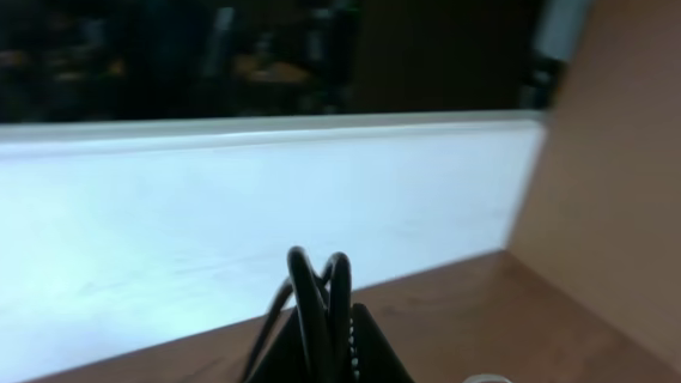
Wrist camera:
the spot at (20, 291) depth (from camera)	50.7 centimeters
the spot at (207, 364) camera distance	63.6 centimeters
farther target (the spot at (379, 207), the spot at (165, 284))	The spot at (379, 207)
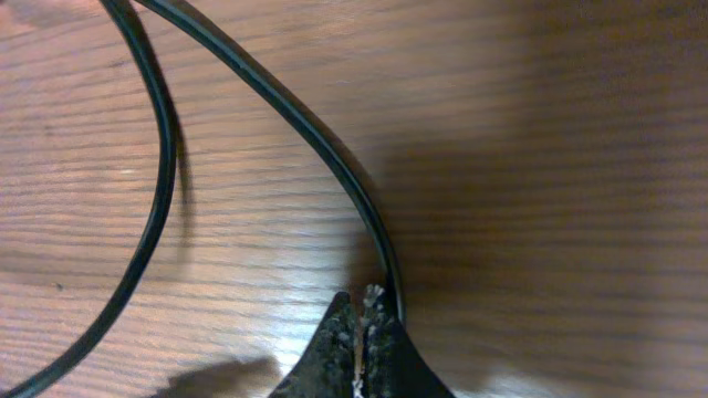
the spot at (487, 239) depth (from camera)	8.9 centimeters
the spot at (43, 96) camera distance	12.7 centimeters
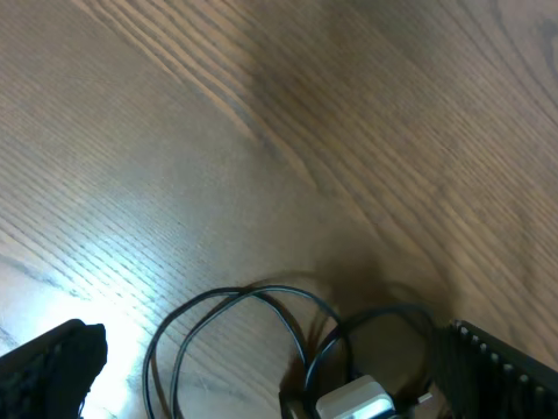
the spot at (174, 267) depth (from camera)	30.9 centimeters
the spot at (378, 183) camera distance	33.8 centimeters
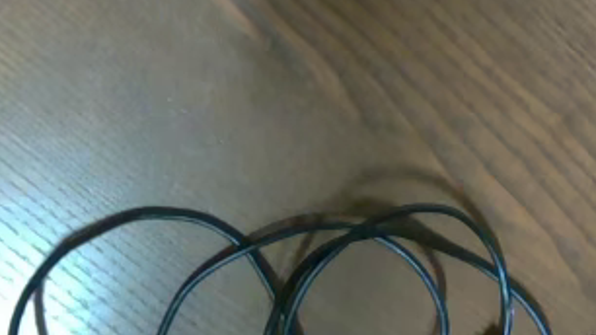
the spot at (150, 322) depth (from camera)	31.6 centimeters
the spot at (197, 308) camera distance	32.0 centimeters
